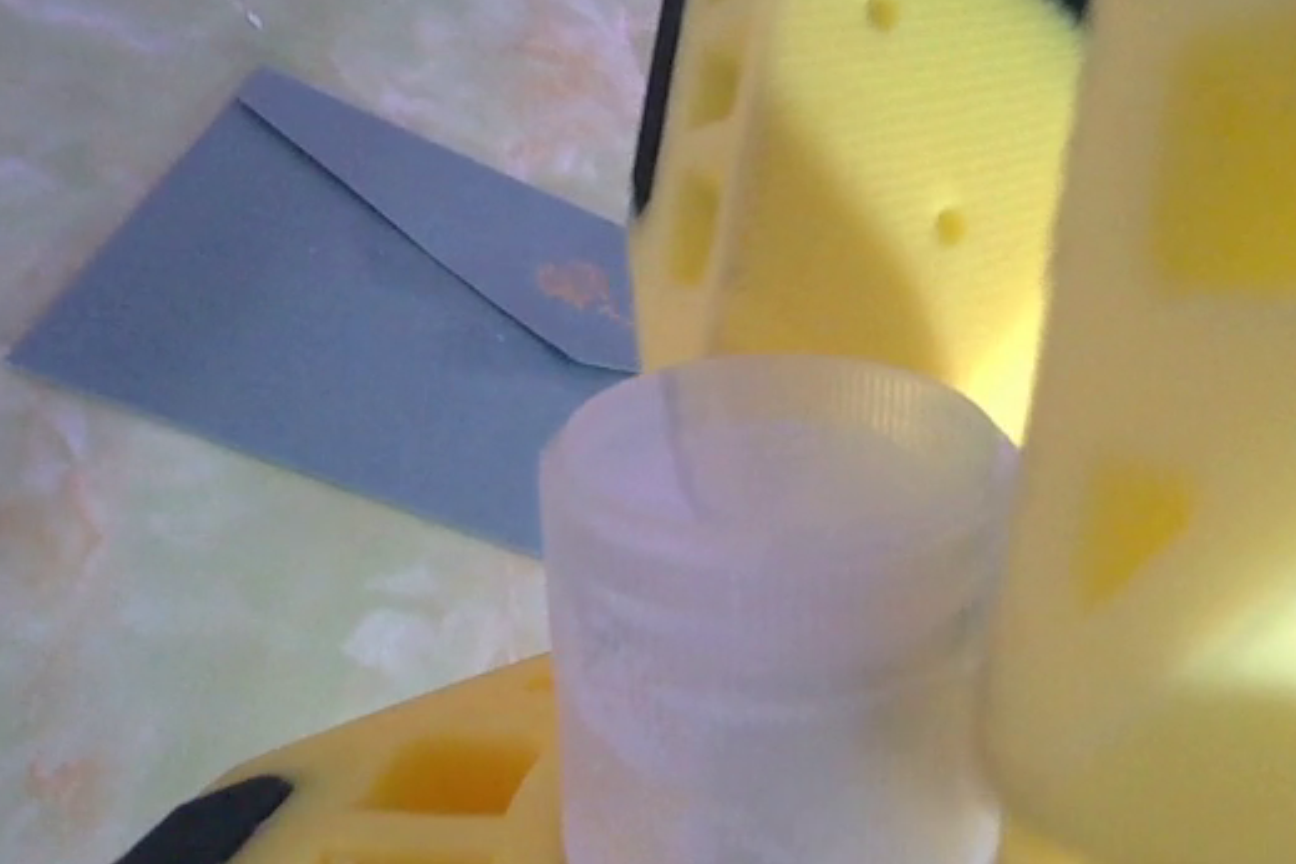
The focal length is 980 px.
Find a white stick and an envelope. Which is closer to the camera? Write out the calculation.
White stick: at (770, 643), depth: about 4.2 cm
Envelope: at (348, 318), depth: about 24.2 cm
Compare the depths: 4.2 < 24.2
Closer: white stick
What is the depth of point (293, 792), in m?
0.063
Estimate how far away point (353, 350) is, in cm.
23.8
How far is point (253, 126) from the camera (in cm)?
26.3
